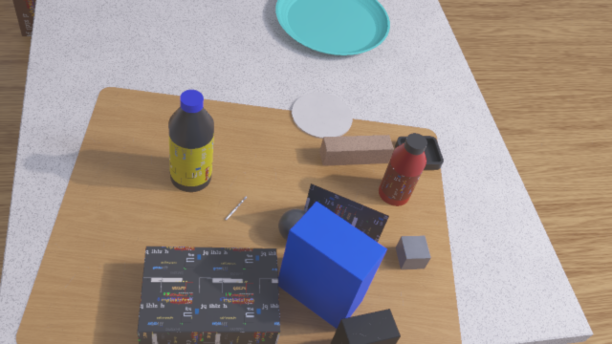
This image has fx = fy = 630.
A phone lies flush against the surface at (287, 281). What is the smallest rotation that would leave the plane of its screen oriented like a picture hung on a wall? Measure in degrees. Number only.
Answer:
0
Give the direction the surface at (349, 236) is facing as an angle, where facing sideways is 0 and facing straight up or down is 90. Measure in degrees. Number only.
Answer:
90
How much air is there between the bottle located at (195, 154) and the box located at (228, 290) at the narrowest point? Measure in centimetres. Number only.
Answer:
11.9
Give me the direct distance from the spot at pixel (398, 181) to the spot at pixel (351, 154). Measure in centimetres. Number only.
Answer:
9.7
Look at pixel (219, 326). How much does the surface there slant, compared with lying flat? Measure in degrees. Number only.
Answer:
1
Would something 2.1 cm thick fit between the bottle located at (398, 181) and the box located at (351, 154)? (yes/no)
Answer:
yes
